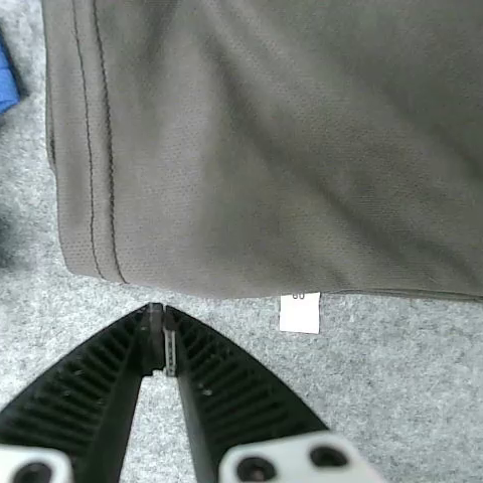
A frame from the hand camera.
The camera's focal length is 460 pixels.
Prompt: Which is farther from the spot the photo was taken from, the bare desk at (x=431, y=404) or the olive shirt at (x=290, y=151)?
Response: the bare desk

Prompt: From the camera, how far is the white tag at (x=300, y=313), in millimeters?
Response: 183 millimeters

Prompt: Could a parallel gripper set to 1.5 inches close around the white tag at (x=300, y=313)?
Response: yep

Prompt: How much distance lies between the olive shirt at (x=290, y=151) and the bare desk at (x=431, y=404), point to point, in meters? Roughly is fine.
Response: 0.13 meters

